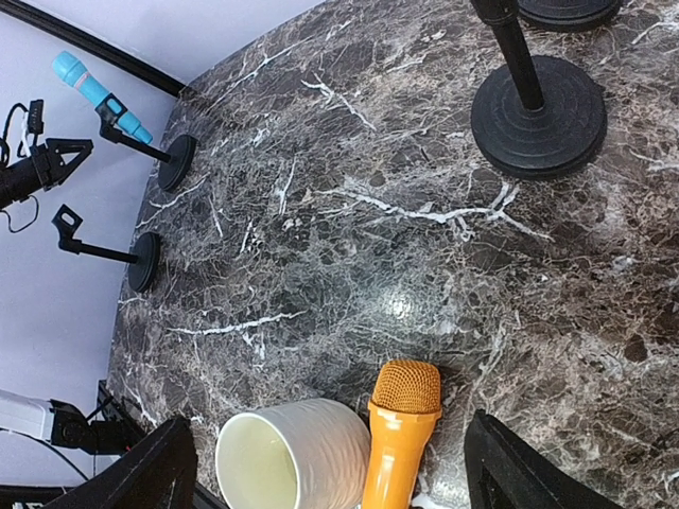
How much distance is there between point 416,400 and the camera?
205 millimetres

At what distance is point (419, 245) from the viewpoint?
0.911 feet

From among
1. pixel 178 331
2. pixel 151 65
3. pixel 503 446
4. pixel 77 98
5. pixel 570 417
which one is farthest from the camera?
pixel 151 65

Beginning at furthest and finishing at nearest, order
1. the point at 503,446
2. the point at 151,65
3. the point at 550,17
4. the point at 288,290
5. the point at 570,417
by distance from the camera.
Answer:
the point at 151,65 → the point at 288,290 → the point at 550,17 → the point at 570,417 → the point at 503,446

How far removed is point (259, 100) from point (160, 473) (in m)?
0.510

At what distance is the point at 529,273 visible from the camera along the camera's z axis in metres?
0.218

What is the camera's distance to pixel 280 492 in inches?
10.27

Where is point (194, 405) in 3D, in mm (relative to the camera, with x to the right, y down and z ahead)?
(-171, 190, 414)

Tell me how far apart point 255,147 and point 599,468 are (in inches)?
19.34

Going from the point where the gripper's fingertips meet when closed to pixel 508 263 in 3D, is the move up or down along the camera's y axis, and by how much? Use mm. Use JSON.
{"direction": "up", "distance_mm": 47}

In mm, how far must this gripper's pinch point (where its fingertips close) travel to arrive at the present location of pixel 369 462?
155

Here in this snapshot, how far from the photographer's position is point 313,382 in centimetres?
30.8

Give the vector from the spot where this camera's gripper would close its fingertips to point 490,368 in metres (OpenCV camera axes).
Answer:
(0.107, 0.023, 0.126)

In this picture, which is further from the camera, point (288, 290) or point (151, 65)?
point (151, 65)

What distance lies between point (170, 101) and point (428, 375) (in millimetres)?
879

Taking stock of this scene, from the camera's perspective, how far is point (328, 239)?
0.339 m

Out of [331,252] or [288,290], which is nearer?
[331,252]

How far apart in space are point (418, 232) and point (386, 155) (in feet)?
0.278

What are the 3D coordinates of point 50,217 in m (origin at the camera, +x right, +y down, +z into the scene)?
(-0.574, -0.078, 0.594)

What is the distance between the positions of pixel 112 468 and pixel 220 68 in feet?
2.410

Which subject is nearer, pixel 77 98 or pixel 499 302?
pixel 499 302

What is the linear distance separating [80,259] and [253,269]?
0.508 m

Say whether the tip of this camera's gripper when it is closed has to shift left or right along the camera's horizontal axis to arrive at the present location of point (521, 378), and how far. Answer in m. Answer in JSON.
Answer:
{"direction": "right", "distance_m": 0.124}

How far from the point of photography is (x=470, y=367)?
22.8 cm

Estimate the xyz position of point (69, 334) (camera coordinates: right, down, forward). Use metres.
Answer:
(-0.549, 0.167, 0.621)

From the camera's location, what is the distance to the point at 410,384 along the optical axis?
210mm

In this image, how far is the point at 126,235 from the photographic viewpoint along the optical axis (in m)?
0.733
